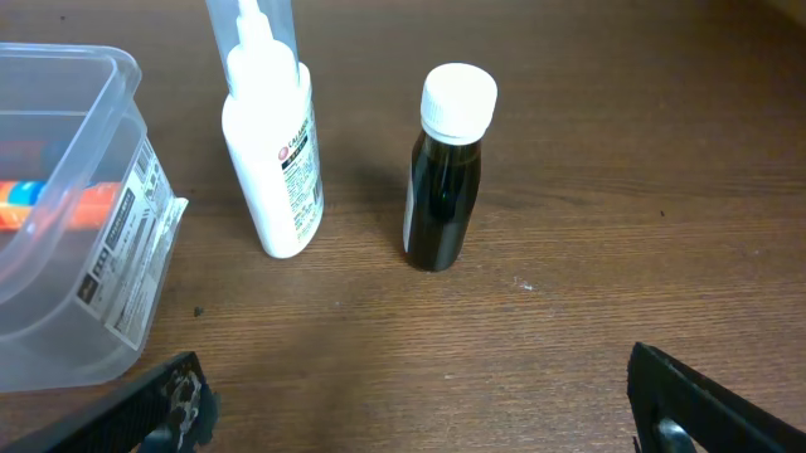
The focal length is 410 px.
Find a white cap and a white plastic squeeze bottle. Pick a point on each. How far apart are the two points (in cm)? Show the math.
White cap: at (459, 103), depth ≈ 16.1 cm
White plastic squeeze bottle: at (272, 164), depth ≈ 17.9 cm
Gap across the image ≈ 8.2 cm
Depth gap = 17.9 − 16.1 = 1.8 cm
Total distance = √(gap across the image² + depth gap²) = √(8.2² + 1.8²) = 8.4 cm
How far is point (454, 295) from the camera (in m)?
0.231
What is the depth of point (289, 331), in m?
0.213
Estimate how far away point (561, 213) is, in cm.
27.3
